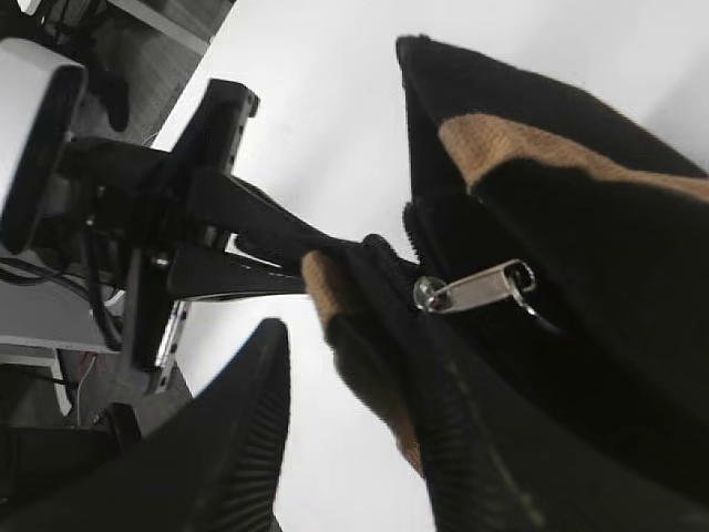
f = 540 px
- What's the depth of the spot at x=422, y=482 in this frame? Give it in centimetres. No need to be exact.
- 33 cm
- So how far away from us is the zipper near x=471, y=290 in this picture? Give it in centimetres. No need to be exact.
- 13 cm
- which one is more distant the spot at x=616, y=104 or the spot at x=587, y=198
- The spot at x=616, y=104
- Distance, the zipper near x=471, y=290 to the spot at x=537, y=456? Give it in centimetres. No need to be exact.
- 6 cm
- which of the spot at x=335, y=73 and the spot at x=537, y=456 does the camera see from farther away
- The spot at x=335, y=73
- How far apart are the spot at x=587, y=198 and the spot at x=616, y=104 in real space, point to point? Give it in centimetres. No need to be exact.
- 20 cm
- what is distance between the spot at x=240, y=103 and the spot at x=335, y=73
Give it in centimetres. No need to be exact.
- 27 cm
